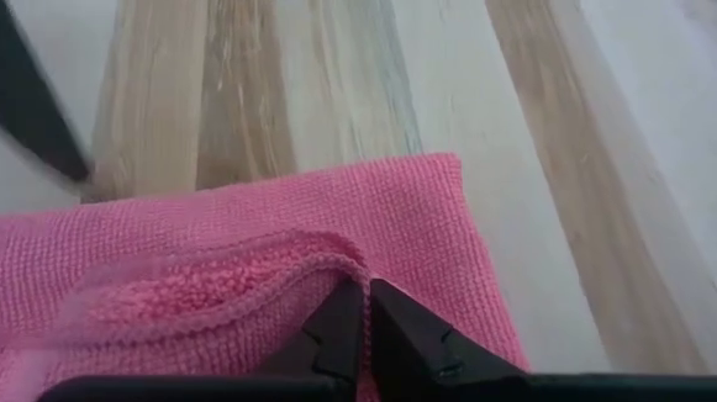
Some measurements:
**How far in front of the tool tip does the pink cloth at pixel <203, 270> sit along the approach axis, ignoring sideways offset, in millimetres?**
14 millimetres

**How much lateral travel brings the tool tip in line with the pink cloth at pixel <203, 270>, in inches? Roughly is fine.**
2 inches left

